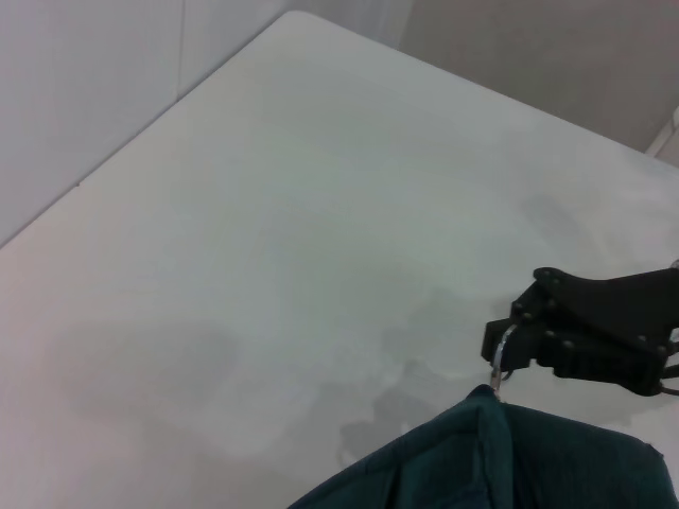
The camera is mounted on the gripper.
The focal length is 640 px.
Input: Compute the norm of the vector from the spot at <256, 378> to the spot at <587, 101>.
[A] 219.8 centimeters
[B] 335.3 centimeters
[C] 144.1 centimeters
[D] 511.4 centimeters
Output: C
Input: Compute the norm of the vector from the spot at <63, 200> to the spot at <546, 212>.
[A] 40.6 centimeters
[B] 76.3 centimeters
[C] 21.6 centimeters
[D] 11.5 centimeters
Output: A
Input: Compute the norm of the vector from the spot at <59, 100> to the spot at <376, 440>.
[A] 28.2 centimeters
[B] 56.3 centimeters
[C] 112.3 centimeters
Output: A
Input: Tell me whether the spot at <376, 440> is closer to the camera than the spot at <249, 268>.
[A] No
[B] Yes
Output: B
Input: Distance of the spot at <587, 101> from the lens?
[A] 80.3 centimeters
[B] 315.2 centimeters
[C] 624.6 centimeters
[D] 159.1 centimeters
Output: D
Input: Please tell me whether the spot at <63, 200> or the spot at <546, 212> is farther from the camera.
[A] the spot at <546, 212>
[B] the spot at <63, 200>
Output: A
